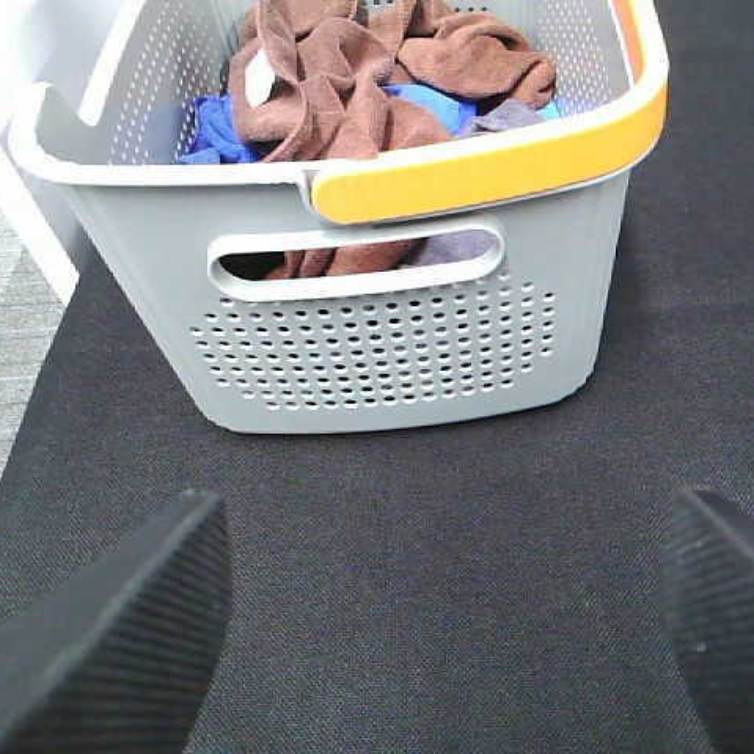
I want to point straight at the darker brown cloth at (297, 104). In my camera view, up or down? up
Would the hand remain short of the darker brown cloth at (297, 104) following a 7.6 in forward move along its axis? yes
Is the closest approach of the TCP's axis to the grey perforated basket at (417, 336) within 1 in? no
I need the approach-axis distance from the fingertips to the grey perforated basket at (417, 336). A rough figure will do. 9 in
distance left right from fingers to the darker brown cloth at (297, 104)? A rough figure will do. left: 3 in
